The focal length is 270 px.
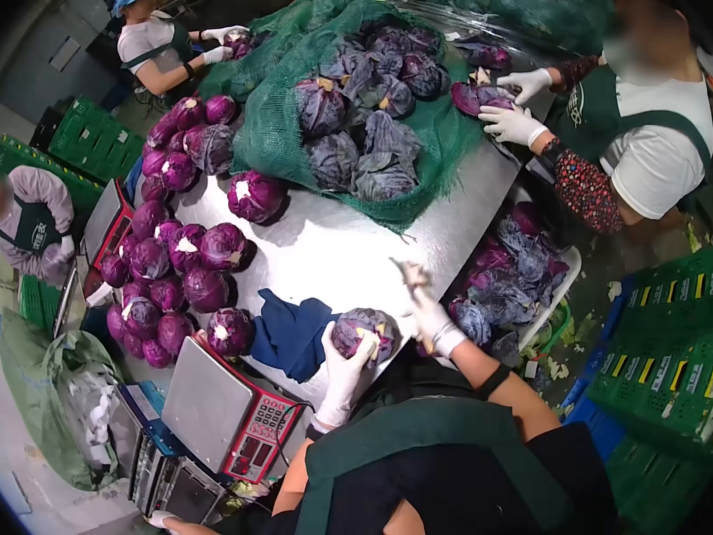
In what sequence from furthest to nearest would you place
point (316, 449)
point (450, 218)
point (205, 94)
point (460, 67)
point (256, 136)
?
1. point (205, 94)
2. point (460, 67)
3. point (450, 218)
4. point (256, 136)
5. point (316, 449)

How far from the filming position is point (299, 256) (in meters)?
0.625

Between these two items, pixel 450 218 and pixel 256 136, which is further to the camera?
pixel 450 218

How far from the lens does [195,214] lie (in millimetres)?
722

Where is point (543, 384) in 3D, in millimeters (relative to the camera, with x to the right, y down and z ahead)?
(991, 622, 1103)

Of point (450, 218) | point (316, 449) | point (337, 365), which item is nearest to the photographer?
point (316, 449)

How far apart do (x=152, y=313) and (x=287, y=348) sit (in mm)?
386

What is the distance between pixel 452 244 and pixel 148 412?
0.922 metres

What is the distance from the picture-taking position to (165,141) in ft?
2.297

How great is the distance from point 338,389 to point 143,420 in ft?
1.919

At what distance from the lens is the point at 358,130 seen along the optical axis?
590 mm

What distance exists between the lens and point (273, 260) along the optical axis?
63.6 cm

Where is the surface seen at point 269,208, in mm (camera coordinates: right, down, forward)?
(-198, -134, 591)

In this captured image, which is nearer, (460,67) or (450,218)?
(450,218)

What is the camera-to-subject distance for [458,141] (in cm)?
58.9

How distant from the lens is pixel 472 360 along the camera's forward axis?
40.0 centimetres

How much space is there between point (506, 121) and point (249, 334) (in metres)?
0.755

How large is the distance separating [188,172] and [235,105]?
0.902 feet

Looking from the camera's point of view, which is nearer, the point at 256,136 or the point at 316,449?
the point at 316,449

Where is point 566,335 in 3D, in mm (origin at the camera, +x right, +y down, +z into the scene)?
(1136, 373, 1123)

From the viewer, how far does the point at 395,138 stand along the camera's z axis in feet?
1.701

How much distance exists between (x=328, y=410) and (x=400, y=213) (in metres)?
0.391

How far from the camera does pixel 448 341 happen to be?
0.427m
